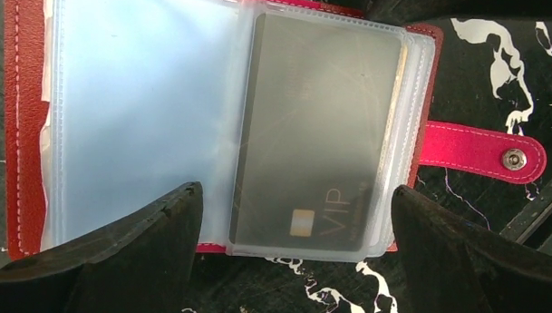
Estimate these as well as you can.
Along the camera's viewing axis, the point at 131,0 is 12.4 centimetres out.
From the look of it, the point at 421,125 is 17.3 centimetres from the camera.
The range from the camera to the point at 343,205 is 15.3 centimetres.
From the look of it, the point at 399,268 is 19.8 centimetres from the camera.
Measured in 3D, the distance from the point at 399,268 to the point at 227,63 is 13.5 centimetres.
The depth of the point at 372,281 is 19.5 centimetres.
Of the point at 482,26 and the point at 227,63, the camera is farther from the point at 482,26.
